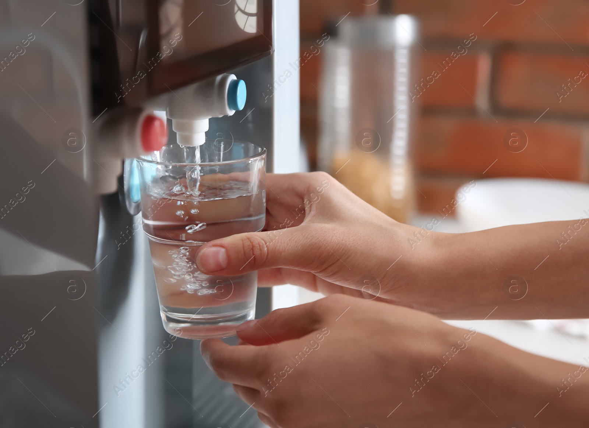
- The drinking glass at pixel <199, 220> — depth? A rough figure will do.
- Its depth is about 47 centimeters.
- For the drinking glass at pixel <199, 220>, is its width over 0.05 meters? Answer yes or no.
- Yes.
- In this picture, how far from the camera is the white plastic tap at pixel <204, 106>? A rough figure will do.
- The camera is 47 centimeters from the white plastic tap at pixel <204, 106>.
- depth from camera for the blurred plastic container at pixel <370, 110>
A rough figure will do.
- The camera is 95 centimeters from the blurred plastic container at pixel <370, 110>.
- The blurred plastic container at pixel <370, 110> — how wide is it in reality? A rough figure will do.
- 11 centimeters
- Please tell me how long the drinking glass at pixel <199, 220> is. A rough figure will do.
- Roughly 11 centimeters at its longest.
